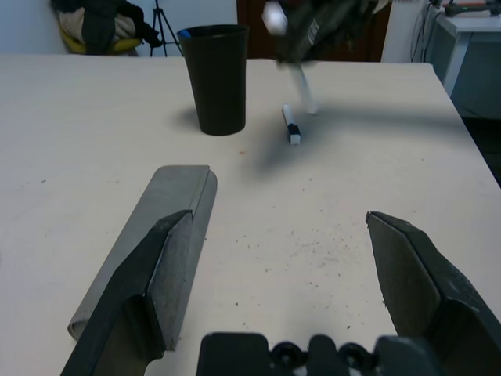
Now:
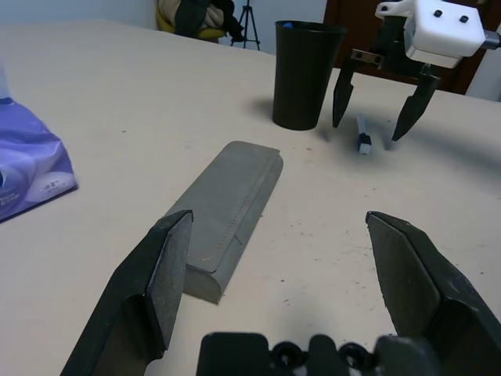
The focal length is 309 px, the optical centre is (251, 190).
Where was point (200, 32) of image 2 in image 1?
[114, 45]
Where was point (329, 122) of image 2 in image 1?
[257, 119]
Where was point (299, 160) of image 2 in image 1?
[234, 168]
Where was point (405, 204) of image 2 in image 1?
[341, 188]
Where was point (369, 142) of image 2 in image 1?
[298, 132]
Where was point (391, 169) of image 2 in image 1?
[323, 155]
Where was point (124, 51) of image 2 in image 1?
[28, 86]
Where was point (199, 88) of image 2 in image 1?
[119, 112]
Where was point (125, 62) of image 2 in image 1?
[32, 98]
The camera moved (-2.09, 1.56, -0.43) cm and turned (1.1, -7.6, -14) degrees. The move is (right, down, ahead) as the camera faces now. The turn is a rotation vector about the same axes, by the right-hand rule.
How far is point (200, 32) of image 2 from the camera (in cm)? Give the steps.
Match in image 1: (114, 45)
Lens distortion: small
With the camera's turn undone = (114, 45) rotated by (-1.1, 7.6, 14) degrees = (197, 35)
Disparity in x = 197 − 200 = -3 px, too small to triangulate
Estimated depth ≈ 156.9 cm
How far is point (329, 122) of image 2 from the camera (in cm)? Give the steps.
Match in image 1: (257, 119)
Lens distortion: small
With the camera's turn undone = (257, 119) rotated by (-1.1, 7.6, 14) degrees = (314, 133)
Disparity in x = 314 − 329 = -15 px
Pixels from centre = 314 − 251 = 63 px
Depth = (focal length × move right − pixels from centre × move ahead) / disparity = (309 × (-2.09) − 63 × (-0.43)) / (-15) = (-645.81 − (-27.09)) / (-15) = -618.72 / (-15) = 41.2 cm
